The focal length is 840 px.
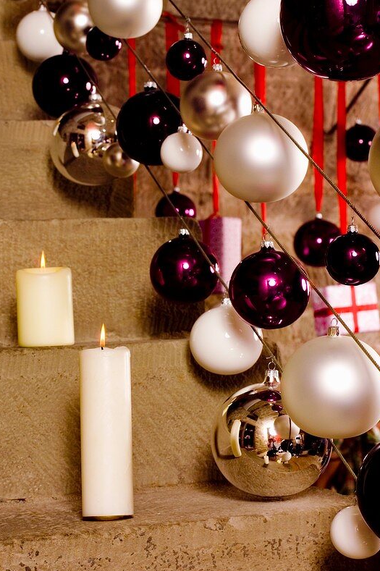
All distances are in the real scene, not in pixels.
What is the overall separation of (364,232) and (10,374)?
1.43 m

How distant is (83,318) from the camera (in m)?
1.22

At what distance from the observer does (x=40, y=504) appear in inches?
40.5

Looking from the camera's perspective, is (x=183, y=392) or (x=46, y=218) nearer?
(x=183, y=392)

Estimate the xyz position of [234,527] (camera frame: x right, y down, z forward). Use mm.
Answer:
(49, 263, 919)

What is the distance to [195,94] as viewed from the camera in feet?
3.44

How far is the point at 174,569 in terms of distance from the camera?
0.90 metres

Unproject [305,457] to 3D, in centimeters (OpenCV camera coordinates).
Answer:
(13, 19, 94)

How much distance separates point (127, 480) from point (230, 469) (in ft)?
0.39

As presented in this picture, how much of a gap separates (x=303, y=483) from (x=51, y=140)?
27.7 inches

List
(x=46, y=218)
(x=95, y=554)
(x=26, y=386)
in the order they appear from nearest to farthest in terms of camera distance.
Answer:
(x=95, y=554)
(x=26, y=386)
(x=46, y=218)

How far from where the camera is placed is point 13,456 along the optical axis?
1039 millimetres

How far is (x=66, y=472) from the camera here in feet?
3.46

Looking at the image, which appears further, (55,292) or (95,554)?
(55,292)

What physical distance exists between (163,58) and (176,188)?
1.42 feet

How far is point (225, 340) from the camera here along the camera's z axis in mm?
1040

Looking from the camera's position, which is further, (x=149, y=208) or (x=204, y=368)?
(x=149, y=208)

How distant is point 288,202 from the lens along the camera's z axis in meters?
2.12

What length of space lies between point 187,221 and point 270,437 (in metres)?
0.44

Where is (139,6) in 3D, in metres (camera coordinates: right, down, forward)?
(-0.07, -0.38, 1.15)

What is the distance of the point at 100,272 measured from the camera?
123 cm

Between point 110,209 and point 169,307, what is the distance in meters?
0.26

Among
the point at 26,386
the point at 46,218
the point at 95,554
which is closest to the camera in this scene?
the point at 95,554
